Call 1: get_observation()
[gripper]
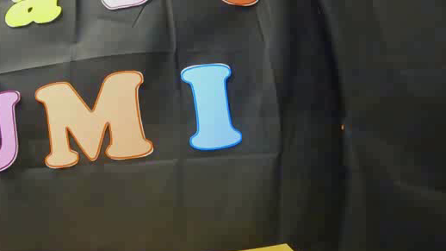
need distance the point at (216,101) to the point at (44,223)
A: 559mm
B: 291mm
A
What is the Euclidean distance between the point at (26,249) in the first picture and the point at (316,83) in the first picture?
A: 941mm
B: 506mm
A
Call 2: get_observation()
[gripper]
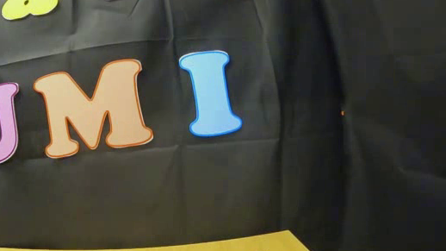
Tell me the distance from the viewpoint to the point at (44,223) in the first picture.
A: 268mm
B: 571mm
B
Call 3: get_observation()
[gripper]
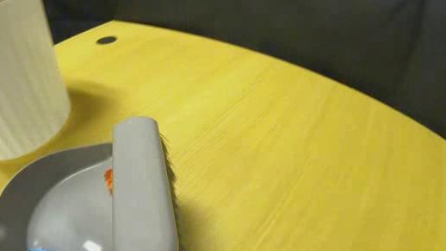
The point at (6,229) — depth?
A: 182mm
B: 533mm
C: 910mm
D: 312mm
A
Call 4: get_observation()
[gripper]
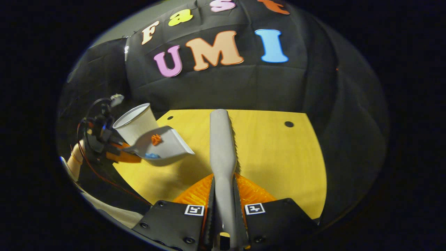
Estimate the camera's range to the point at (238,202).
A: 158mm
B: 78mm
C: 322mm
B
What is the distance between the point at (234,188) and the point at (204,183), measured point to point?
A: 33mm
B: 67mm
A
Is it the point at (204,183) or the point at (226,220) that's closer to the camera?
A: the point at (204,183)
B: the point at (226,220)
B
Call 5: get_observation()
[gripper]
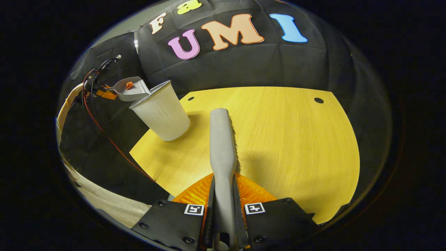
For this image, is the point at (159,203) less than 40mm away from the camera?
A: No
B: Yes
A
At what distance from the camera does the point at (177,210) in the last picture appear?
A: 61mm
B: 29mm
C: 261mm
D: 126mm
A
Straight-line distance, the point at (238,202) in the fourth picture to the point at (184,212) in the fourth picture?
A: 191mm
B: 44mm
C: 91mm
B
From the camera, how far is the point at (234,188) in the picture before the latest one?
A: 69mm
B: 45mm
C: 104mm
C
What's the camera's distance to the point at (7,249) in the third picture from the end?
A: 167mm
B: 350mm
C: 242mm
A
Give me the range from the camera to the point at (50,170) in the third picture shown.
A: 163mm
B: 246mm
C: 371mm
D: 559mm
B
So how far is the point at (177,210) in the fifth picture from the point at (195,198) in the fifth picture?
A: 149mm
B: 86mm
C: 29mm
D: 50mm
C
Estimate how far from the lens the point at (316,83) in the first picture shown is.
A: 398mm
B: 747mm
B
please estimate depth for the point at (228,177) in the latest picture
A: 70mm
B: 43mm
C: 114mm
C
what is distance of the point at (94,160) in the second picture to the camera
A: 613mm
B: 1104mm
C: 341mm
A
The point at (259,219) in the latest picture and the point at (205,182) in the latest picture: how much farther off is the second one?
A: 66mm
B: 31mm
A
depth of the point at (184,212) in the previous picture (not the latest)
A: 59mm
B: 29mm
A
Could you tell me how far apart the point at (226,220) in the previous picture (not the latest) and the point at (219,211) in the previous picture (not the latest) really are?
13mm.
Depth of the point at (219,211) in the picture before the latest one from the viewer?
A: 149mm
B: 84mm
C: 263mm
B
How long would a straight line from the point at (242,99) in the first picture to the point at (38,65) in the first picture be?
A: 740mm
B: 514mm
B
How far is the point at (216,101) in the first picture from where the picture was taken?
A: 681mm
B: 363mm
A
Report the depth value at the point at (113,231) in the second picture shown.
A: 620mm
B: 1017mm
A
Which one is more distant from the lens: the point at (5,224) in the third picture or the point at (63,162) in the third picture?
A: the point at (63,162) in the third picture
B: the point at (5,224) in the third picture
A
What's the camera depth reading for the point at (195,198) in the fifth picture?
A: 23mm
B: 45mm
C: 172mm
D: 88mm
D
